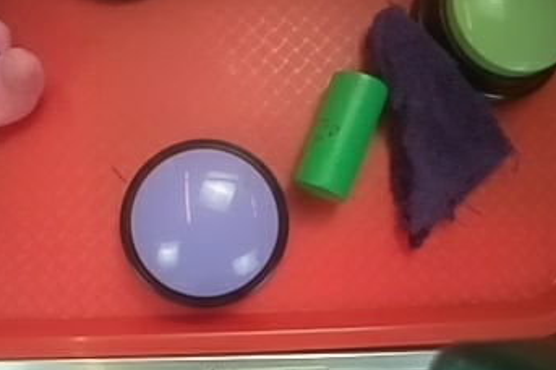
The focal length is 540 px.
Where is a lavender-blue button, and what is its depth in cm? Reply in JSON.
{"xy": [206, 219], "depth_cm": 25.2}
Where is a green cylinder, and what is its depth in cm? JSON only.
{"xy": [339, 133], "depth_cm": 26.3}
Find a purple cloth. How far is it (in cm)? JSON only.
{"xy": [431, 120], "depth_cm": 26.7}
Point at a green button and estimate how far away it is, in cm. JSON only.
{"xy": [508, 10], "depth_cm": 25.9}
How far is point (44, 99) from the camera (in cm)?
28.4
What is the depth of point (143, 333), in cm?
27.3
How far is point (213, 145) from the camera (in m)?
0.264
